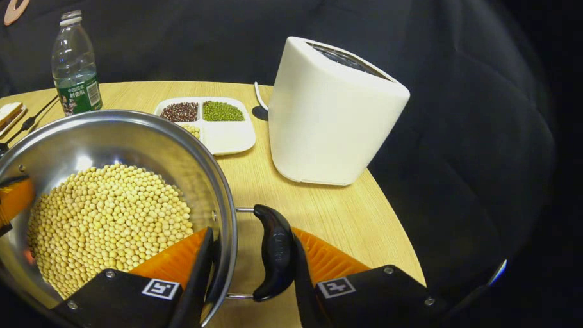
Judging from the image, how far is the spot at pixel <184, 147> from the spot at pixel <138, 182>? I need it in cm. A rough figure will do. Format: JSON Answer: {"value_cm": 8}
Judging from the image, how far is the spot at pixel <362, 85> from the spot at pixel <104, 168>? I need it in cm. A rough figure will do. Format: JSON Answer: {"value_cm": 30}
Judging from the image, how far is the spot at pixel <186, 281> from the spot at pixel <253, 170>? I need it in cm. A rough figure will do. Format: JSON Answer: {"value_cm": 20}
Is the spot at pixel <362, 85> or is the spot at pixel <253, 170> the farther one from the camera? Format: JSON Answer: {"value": "spot at pixel <253, 170>"}
